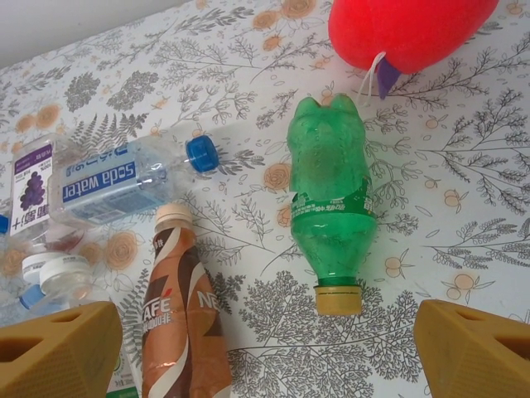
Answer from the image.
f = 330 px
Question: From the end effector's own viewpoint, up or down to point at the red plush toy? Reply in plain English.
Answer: In the gripper's camera frame, the direction toward the red plush toy is up.

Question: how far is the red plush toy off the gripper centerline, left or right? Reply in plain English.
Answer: The off-center distance of the red plush toy from the gripper centerline is 102mm right.

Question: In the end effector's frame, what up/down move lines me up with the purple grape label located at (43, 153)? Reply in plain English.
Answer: The TCP, moving up or down in the gripper frame to center on the purple grape label located at (43, 153), needs to go 40mm down.

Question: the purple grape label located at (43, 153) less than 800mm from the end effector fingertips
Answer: Yes

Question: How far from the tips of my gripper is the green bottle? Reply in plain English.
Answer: Measured at the fingertips, my distance to the green bottle is 127mm.

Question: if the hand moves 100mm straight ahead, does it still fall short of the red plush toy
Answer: Yes

